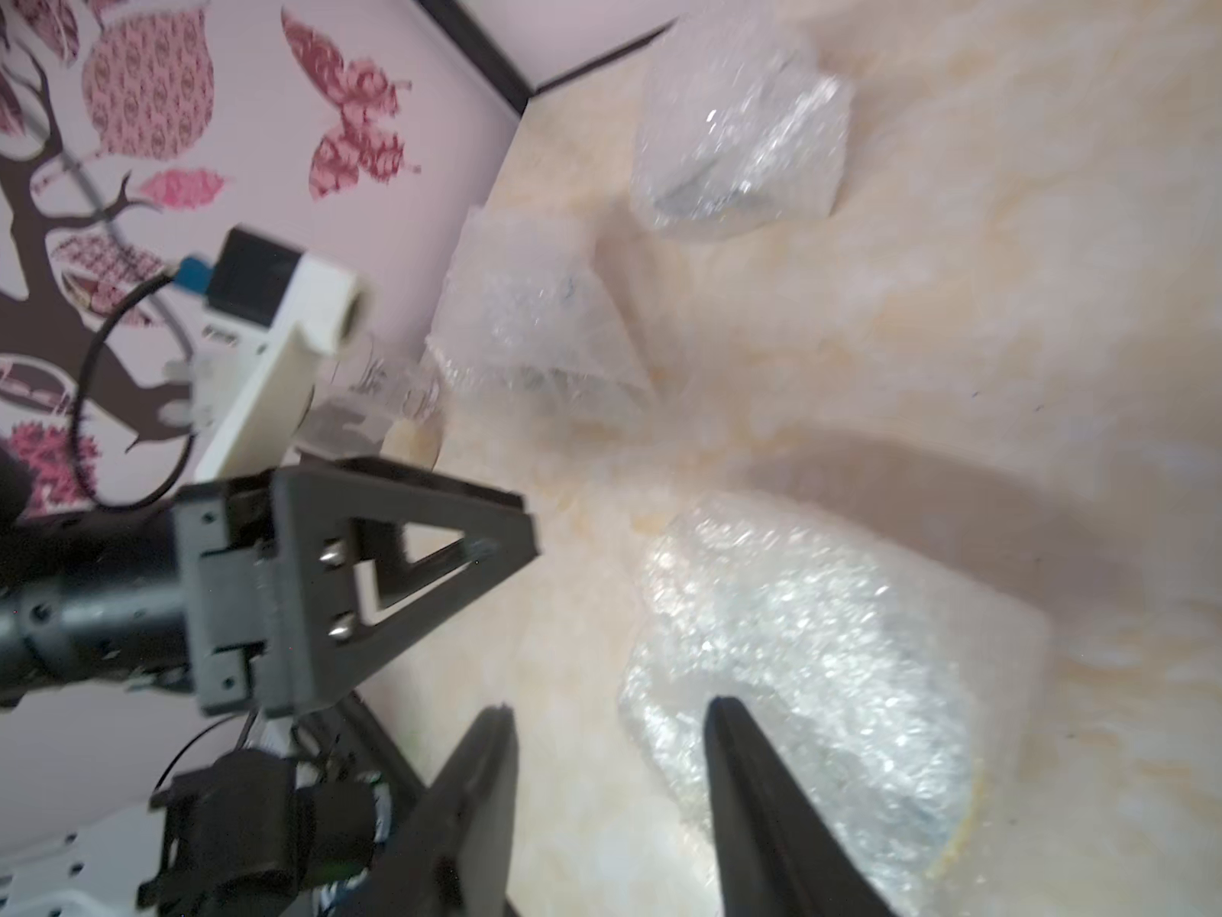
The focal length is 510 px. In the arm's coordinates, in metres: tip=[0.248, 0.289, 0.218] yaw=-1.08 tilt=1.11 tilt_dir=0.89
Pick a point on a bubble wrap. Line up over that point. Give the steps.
Bubble wrap: pixel (743, 131)
Going straight down, the gripper lands at: (849, 746)
Offset right in the picture: about 0.012 m, after correcting for the viewing angle (in raw pixels, the point is left of the landing spot)
Offset up in the picture: about 0.298 m
Picture right, in the arm's axes = (cos(yaw), sin(yaw)) = (cos(-1.08), sin(-1.08)) = (0.471, -0.882)
Picture up, in the arm's axes = (-sin(yaw), cos(yaw)) = (0.882, 0.471)
Move = offset right * picture right + offset up * picture up = 0.012 * (0.471, -0.882) + 0.298 * (0.882, 0.471) = (0.268, 0.130) m
Target = tip + move = (0.248, 0.289) + (0.268, 0.130) = (0.516, 0.419) m
Length of the move = sqrt(0.268^2 + 0.130^2) = 0.298 m
Already lined up (within 0.02 m)? 0.298 >= 0.02, so no
